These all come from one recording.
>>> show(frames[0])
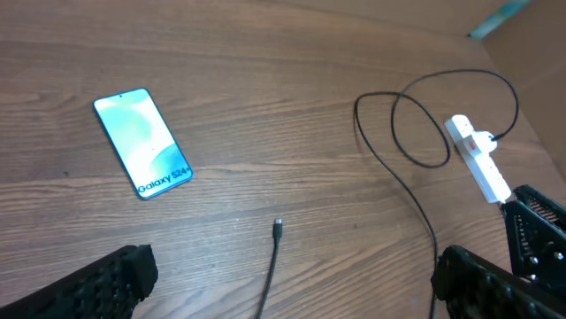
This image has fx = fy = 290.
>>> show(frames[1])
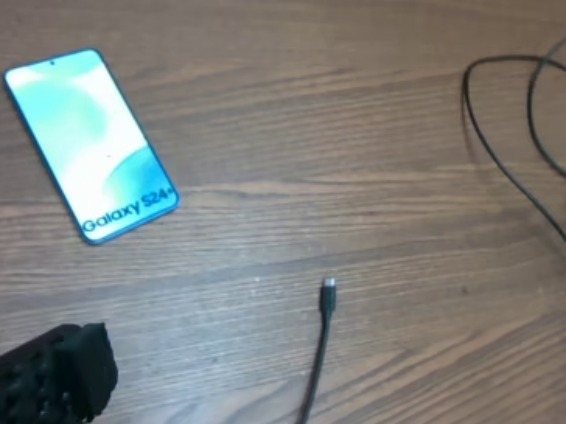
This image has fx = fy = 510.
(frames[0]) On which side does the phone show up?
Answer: left
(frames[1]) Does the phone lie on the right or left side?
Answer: left
